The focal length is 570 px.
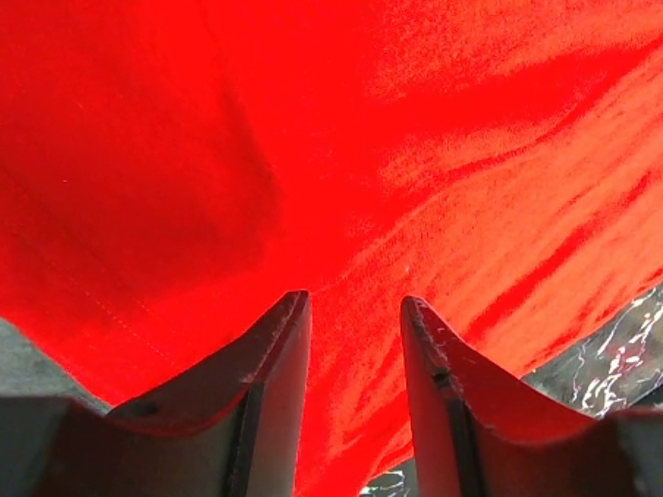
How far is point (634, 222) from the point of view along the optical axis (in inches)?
9.82

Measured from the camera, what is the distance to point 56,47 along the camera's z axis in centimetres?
10.6

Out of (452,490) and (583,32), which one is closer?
(452,490)

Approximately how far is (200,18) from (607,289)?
23.9cm

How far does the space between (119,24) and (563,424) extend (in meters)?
0.101

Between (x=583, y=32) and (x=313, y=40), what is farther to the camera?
(x=583, y=32)

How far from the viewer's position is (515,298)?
240mm

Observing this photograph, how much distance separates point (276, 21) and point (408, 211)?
7.6 cm

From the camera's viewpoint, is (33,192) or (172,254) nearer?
(33,192)

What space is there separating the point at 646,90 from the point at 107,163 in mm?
179

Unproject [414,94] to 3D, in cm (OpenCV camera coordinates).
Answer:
(2.2, -4.1, 15.0)

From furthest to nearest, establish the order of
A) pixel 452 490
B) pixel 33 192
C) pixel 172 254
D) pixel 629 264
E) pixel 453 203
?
pixel 629 264 > pixel 453 203 > pixel 172 254 > pixel 33 192 > pixel 452 490

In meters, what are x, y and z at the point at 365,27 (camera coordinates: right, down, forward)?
(0.008, -0.052, 0.132)

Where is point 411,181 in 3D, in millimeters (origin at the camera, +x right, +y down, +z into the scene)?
(24, -20, 170)

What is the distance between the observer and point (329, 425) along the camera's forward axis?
232mm

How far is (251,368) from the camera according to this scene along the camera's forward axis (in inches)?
3.66

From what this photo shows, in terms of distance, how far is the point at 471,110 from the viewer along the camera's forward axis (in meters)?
0.163

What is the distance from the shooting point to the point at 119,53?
0.111 metres

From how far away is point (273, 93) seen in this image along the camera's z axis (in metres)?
0.132

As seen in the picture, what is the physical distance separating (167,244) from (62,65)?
0.050m

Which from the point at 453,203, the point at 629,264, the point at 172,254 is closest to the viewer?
the point at 172,254

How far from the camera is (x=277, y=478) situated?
0.094m

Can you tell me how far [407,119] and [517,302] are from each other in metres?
0.122
